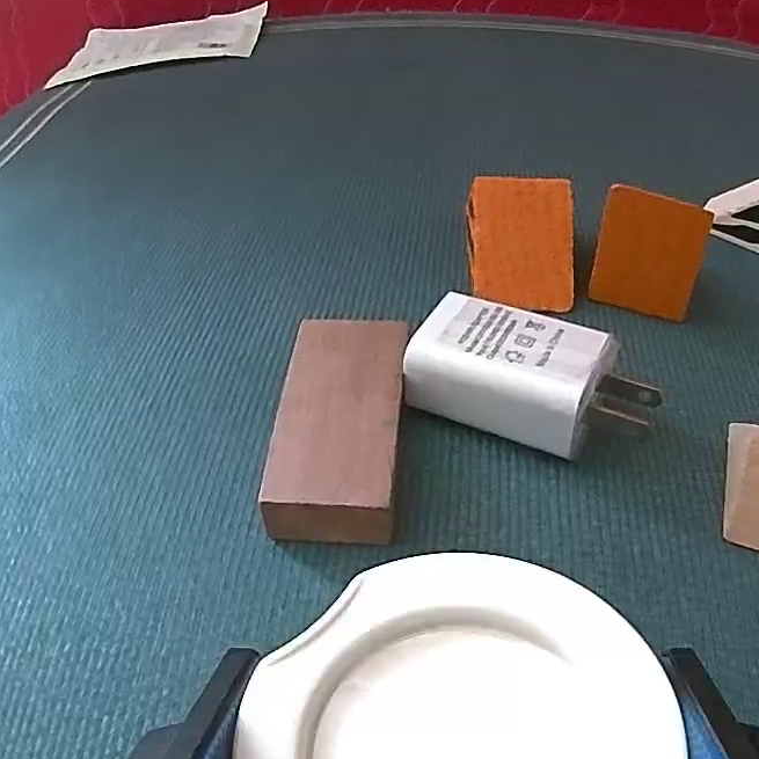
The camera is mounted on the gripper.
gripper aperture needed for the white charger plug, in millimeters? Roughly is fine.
I'd estimate 30mm.
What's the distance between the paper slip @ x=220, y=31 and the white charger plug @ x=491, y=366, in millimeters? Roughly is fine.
Looks like 396mm.
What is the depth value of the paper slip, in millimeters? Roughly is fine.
390mm or so.
